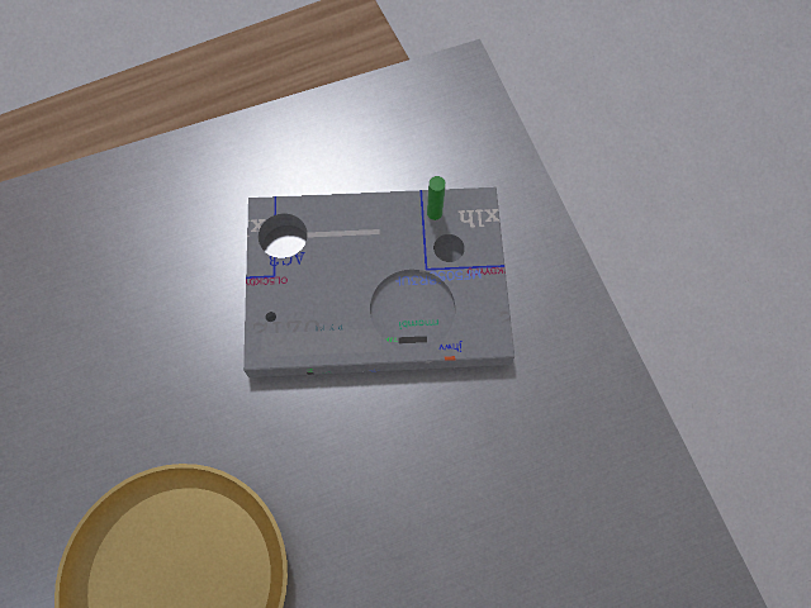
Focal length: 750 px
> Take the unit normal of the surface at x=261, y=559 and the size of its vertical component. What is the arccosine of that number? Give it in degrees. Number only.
1
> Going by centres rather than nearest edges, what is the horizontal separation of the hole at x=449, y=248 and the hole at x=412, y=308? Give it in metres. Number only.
0.035
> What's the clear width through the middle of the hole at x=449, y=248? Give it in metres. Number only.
0.015
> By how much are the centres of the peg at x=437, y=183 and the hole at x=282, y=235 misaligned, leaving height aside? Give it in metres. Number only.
0.073
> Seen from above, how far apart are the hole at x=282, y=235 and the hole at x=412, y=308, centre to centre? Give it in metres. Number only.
0.072
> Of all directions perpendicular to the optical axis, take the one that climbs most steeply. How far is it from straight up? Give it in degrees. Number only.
69
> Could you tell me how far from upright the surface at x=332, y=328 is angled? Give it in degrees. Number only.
90
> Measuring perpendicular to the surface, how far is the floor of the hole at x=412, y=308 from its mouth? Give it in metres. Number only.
0.004
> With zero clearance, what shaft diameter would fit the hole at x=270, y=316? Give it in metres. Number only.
0.005
